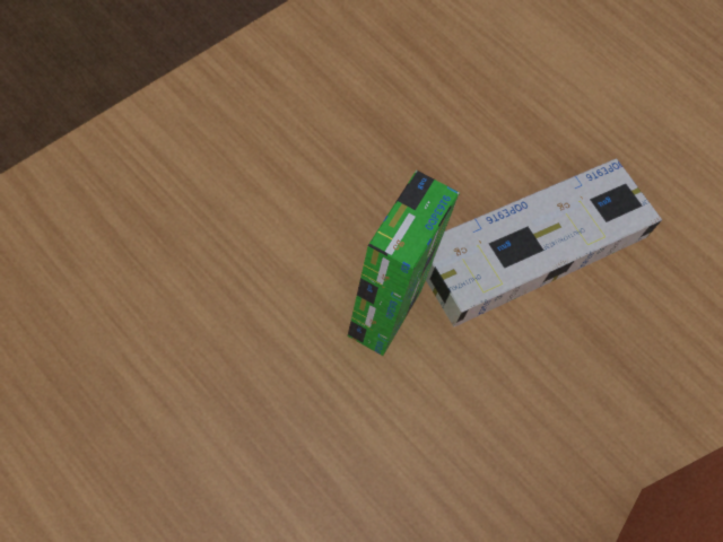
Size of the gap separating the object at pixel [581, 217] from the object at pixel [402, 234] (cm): 0.6 centimeters
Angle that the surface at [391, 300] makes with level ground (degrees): 90°
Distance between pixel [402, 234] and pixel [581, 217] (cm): 17.6 centimeters
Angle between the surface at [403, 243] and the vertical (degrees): 90°
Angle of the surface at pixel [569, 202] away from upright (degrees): 90°
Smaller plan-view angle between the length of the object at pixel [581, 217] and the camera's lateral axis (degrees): 28°
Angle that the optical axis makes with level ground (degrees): 63°
